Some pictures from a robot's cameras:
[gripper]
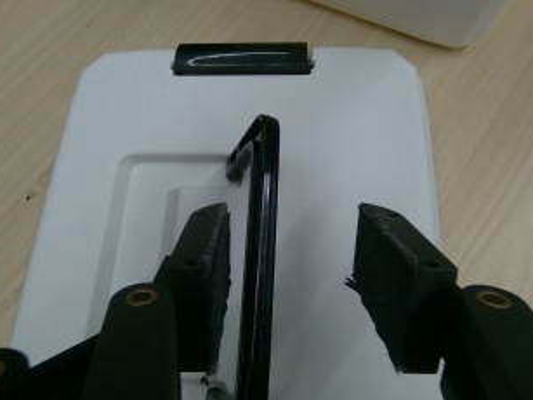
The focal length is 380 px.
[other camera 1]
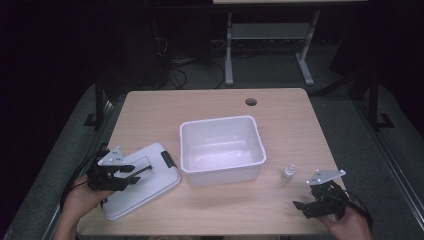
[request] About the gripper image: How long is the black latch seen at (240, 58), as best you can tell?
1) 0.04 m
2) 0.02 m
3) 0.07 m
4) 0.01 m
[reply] 3
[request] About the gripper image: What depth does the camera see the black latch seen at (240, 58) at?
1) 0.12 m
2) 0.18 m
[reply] 2
